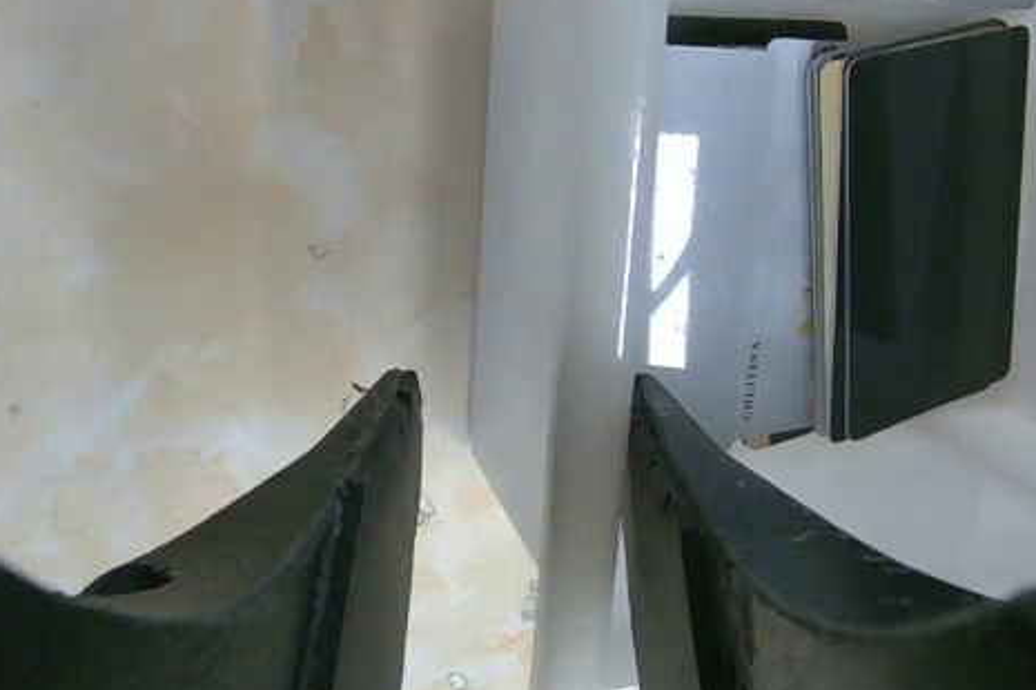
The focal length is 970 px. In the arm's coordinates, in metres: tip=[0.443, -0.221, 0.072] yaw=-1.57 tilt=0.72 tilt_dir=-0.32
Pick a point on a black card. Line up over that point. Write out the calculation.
Black card: pixel (939, 90)
Where the gripper would land: (519, 398)
Error right in the image ≈ 0.100 m
Error up in the image ≈ 0.047 m
Image right, in the arm's axes = (cos(yaw), sin(yaw)) = (cos(-1.57), sin(-1.57)) = (0.001, -1.000)
Image up, in the arm's axes = (-sin(yaw), cos(yaw)) = (1.000, 0.001)
Move = error right × image right + error up × image up = 0.100 × (0.001, -1.000) + 0.047 × (1.000, 0.001) = (0.047, -0.100) m
Goal = tip + move = (0.443, -0.221) + (0.047, -0.100) = (0.490, -0.321) m
Length of the move = √(0.047² + (-0.100)²) = 0.110 m
Lined up already (within 0.02 m)? 0.110 ≥ 0.02, so no
